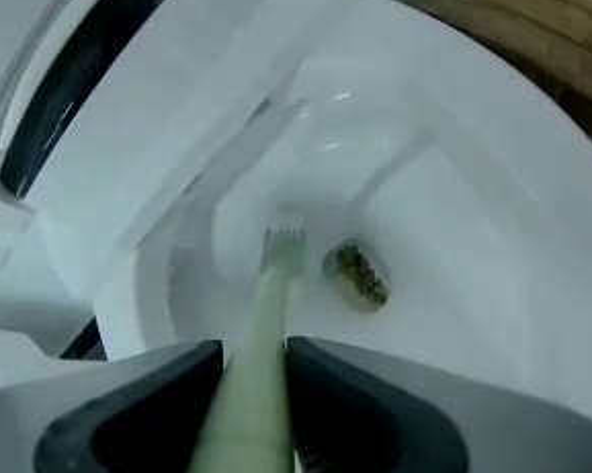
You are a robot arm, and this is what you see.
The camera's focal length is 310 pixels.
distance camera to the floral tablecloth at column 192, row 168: Not in this picture.
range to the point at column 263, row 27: 0.21 m.
